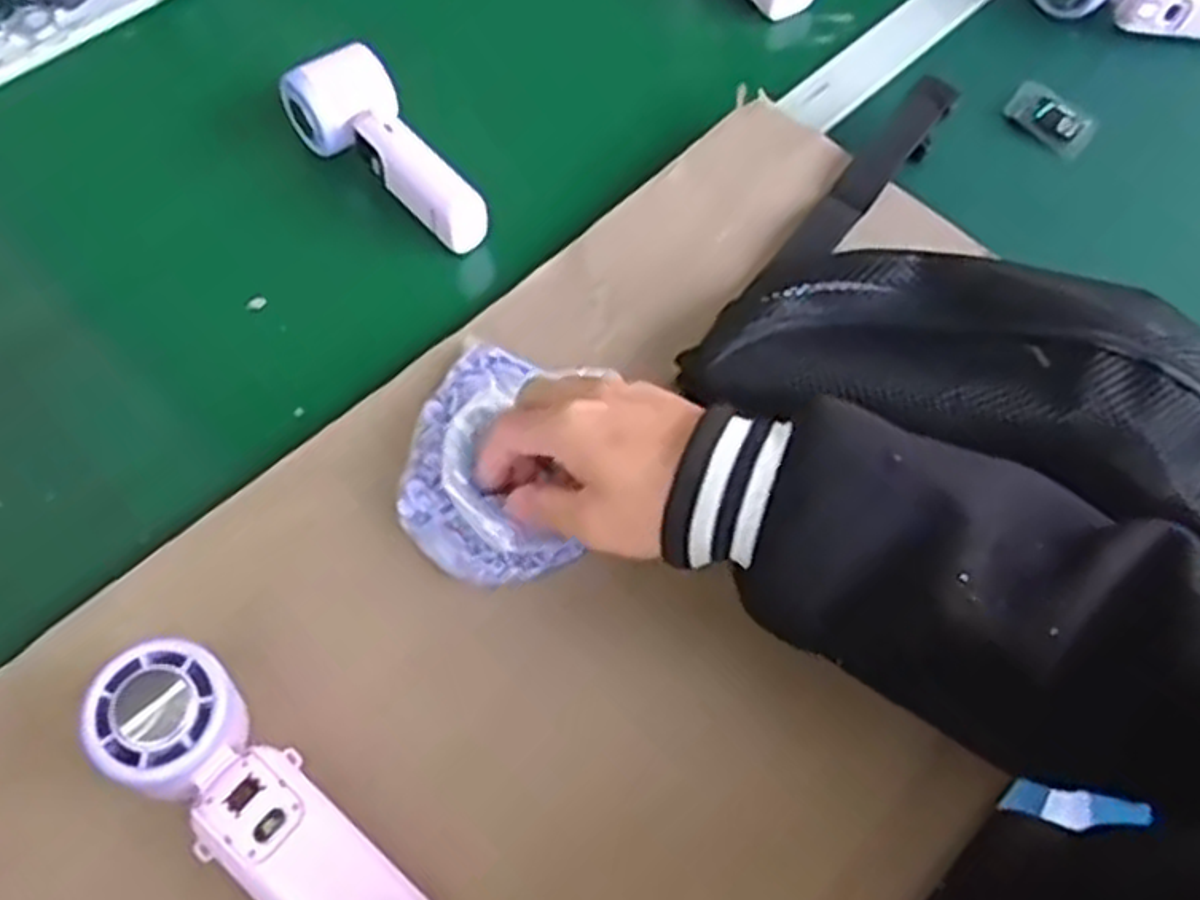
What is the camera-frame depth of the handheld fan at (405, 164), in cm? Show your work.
Opposite edges: (314, 57), (462, 256)
Actual size across the view ≈ 15.2 cm
Size in pixels = √((462 − 314)² + (256 − 57)²) = 248 px
Focal length ≈ 1060 px
Distance = focal length × actual size ÷ size in pixels = 1060 × 15.2 ÷ 248 = 65.0 cm
